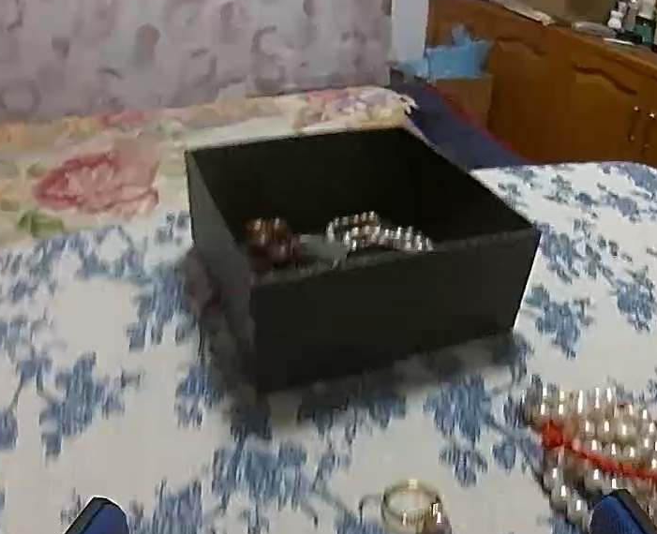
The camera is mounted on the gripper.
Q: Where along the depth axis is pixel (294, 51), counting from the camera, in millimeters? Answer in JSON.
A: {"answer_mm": 2094}
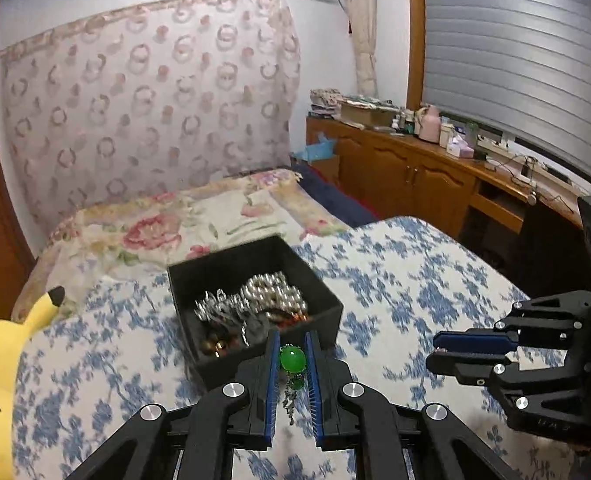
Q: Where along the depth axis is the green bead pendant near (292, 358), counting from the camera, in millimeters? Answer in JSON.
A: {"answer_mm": 108}
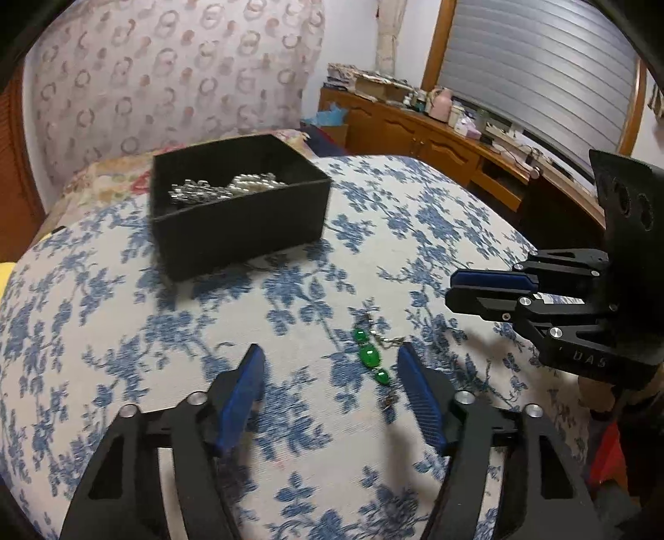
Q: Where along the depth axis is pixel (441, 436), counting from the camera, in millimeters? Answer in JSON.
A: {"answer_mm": 62}
